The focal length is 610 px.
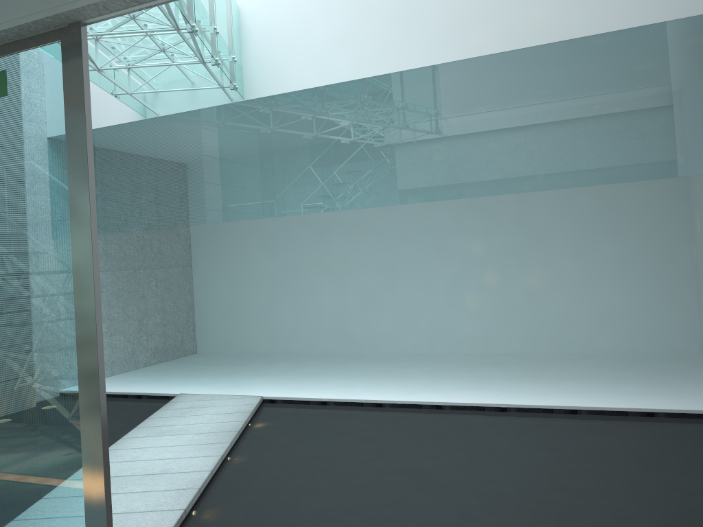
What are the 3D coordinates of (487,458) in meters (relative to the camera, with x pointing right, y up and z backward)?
(0.79, -1.27, -3.56)

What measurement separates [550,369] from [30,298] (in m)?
4.78

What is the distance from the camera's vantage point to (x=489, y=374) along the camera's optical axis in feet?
18.8

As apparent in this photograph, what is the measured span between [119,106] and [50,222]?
4233 millimetres

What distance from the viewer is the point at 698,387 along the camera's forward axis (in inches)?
185

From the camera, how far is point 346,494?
3158 mm

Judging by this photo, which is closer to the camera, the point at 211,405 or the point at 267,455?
the point at 267,455

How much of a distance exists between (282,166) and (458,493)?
3.17m

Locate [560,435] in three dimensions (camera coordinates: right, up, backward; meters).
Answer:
(1.35, -1.24, -3.92)

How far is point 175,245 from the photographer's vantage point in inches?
322

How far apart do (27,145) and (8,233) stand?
34 centimetres

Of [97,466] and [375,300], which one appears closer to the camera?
[97,466]

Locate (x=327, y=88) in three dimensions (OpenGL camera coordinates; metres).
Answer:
(-0.21, 1.30, -5.16)

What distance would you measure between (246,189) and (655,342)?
4.40 m

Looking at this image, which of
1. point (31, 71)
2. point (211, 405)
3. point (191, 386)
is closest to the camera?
point (31, 71)

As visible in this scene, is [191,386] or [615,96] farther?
[191,386]

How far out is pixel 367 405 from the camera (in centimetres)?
500

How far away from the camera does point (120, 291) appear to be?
721 cm

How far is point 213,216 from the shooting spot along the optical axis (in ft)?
18.4

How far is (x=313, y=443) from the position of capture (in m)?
4.08

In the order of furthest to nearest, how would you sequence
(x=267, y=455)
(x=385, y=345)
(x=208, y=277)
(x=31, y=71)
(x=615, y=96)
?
1. (x=208, y=277)
2. (x=385, y=345)
3. (x=615, y=96)
4. (x=267, y=455)
5. (x=31, y=71)

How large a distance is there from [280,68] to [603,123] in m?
2.70

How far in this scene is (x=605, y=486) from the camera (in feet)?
10.00
